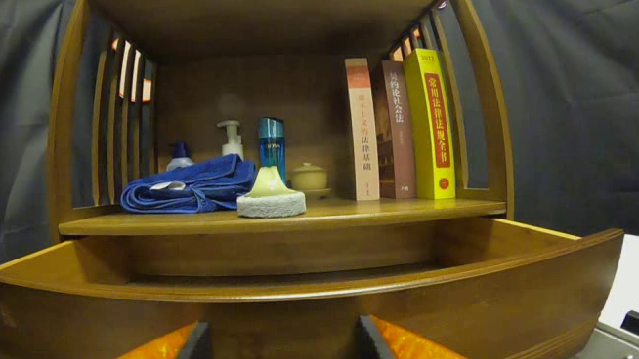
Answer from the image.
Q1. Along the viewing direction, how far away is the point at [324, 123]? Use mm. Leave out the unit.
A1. 730

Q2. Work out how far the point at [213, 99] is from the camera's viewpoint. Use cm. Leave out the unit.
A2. 69.9

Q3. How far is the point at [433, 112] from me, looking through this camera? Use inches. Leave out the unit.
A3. 19.4

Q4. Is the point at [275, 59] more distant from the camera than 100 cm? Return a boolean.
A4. false

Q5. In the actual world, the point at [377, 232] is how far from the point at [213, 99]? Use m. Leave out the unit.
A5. 0.501

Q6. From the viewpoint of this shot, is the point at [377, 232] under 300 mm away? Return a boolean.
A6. false

